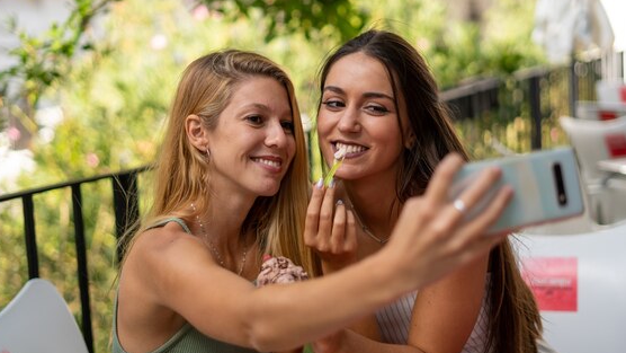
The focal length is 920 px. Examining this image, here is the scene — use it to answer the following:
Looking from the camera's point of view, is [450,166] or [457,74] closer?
[450,166]

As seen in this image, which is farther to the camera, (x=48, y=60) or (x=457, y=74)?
(x=457, y=74)

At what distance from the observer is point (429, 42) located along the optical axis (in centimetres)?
1019

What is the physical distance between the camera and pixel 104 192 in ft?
17.4

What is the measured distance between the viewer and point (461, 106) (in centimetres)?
576

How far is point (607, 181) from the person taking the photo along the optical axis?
494 centimetres

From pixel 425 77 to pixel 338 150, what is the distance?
30cm

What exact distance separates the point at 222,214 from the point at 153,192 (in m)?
0.23

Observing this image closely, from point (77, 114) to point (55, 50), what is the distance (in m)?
2.42

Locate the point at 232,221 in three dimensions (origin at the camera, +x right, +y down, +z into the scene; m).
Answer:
(-0.19, 0.11, 2.21)

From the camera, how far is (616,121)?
539 cm

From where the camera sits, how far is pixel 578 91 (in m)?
9.11

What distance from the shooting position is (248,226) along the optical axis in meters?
2.34

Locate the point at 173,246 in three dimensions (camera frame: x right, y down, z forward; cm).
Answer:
(-28, 14, 182)

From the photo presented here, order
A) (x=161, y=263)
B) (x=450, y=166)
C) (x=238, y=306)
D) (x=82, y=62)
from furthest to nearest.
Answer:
(x=82, y=62) → (x=161, y=263) → (x=238, y=306) → (x=450, y=166)

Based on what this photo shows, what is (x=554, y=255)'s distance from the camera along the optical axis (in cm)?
249

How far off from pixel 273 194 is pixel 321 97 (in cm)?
32

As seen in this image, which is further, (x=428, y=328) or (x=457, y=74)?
(x=457, y=74)

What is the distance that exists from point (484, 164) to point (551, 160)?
11 cm

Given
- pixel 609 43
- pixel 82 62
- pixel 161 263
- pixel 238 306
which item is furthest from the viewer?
pixel 609 43

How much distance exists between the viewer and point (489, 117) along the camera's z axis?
6.62 meters

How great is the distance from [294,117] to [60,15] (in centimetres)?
1170

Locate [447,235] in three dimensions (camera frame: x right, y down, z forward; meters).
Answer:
(0.16, 0.07, 1.13)
